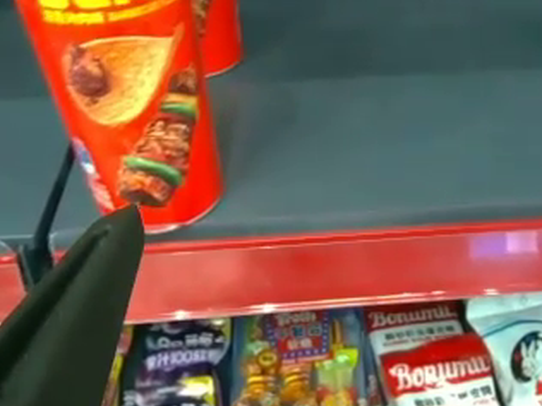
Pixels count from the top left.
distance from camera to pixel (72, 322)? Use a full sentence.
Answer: The camera's distance to pixel (72, 322) comes out to 94 mm.
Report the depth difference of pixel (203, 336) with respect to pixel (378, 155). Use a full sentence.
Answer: Compared with pixel (378, 155), pixel (203, 336) is farther from the lens by 370 mm.
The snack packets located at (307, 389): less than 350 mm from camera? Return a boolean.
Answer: False
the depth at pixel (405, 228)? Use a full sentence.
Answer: Pixel (405, 228) is at a depth of 270 mm.
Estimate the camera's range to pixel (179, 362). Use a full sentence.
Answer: The estimated depth of pixel (179, 362) from the camera is 661 mm.
